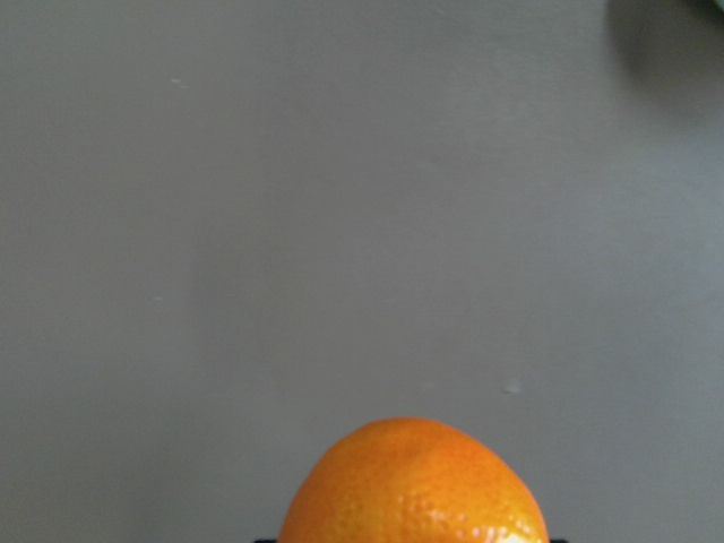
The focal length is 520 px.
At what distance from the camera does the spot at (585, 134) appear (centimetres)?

Somewhere near 23.0cm.

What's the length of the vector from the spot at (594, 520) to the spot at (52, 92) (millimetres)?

Roughly 307mm in a straight line.

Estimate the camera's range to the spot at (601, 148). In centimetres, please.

Its depth is about 22.9cm.

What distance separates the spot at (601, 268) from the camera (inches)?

8.9in from the camera.

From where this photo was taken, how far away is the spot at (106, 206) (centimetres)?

I'd estimate 23.9cm.

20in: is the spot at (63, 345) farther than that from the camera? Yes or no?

no

